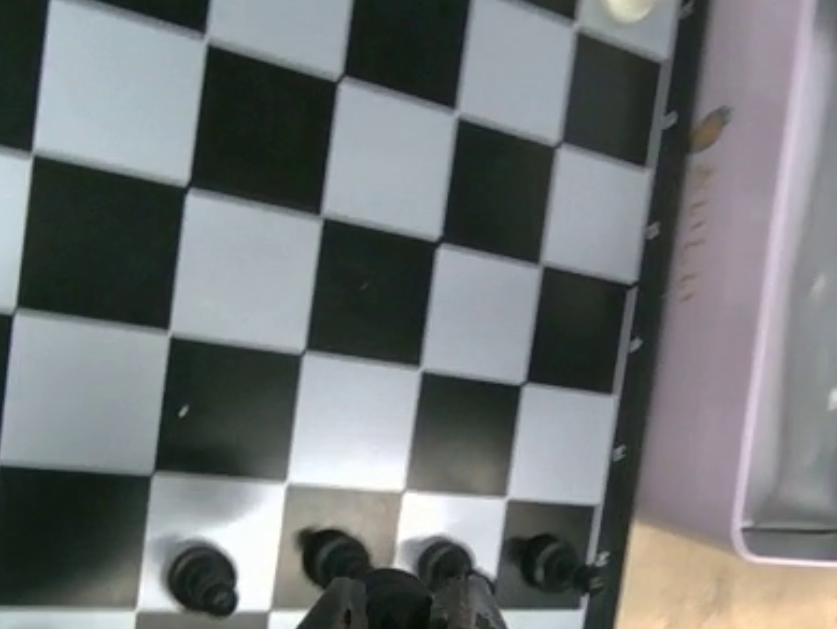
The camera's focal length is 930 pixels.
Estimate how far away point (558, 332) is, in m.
0.255
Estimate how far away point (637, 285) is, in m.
0.266
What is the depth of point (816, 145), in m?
0.312
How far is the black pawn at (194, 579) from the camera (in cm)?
20.2
